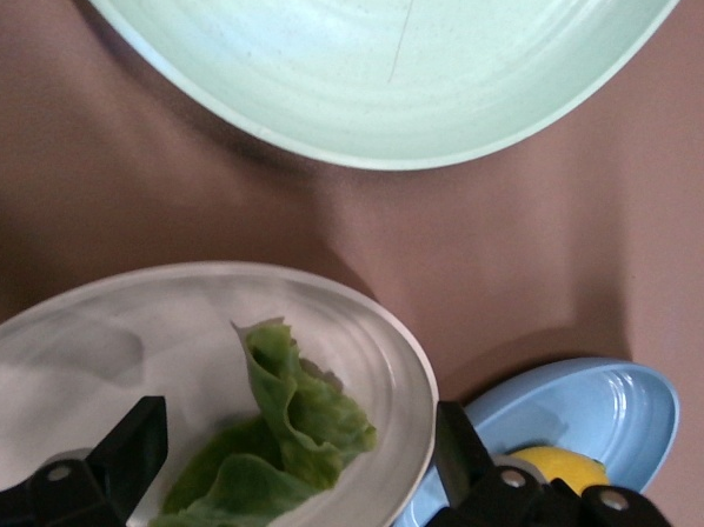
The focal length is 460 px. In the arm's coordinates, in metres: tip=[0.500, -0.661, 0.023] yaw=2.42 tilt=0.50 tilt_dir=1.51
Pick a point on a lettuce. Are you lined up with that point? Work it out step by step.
Lettuce: at (292, 421)
Going straight down, the gripper lands at: (295, 402)
Gap right in the picture: about -0.001 m
Gap up in the picture: about -0.011 m
Picture right, in the arm's axes = (cos(yaw), sin(yaw)) = (cos(2.42), sin(2.42)) = (-0.751, 0.661)
Picture up, in the arm's axes = (-sin(yaw), cos(yaw)) = (-0.661, -0.751)
Move = gap right * picture right + gap up * picture up = -0.001 * (-0.751, 0.661) + (-0.011) * (-0.661, -0.751) = (0.008, 0.008) m
New position = tip + move = (0.500, -0.661) + (0.008, 0.008) = (0.508, -0.653) m
Length of the move = sqrt(0.008^2 + 0.008^2) = 0.011 m
Lined up (within 0.02 m)? 0.011 < 0.02, so yes
